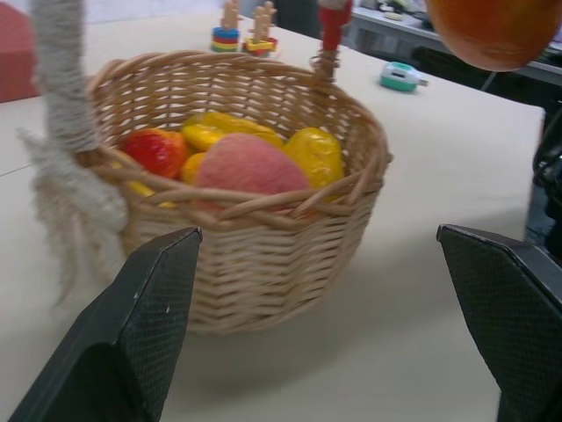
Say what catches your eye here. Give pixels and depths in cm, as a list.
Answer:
- teal-and-white gadget [401, 76]: 60.6 cm

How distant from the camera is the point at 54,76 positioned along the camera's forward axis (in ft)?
0.46

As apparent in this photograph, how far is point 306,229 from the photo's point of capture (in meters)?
0.16

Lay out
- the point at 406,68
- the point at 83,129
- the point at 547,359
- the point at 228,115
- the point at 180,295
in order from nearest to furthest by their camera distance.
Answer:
the point at 547,359 → the point at 180,295 → the point at 83,129 → the point at 228,115 → the point at 406,68

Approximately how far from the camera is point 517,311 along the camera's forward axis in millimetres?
67

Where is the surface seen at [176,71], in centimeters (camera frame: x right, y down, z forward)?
(-8.0, -10.9, 26.3)

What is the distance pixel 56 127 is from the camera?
150 millimetres

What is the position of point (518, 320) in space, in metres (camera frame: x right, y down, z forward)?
(0.047, 0.021, 0.067)

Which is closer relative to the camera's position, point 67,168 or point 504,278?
point 504,278

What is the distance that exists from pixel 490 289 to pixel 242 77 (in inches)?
10.39

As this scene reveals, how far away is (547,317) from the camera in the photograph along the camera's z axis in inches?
2.36

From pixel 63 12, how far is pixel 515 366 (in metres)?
0.18

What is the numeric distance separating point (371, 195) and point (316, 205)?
0.05 meters

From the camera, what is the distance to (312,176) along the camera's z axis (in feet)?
0.83

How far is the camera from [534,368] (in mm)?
63

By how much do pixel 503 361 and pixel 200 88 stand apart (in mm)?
277

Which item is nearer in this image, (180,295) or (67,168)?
(180,295)

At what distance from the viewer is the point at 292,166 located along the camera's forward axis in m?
0.21
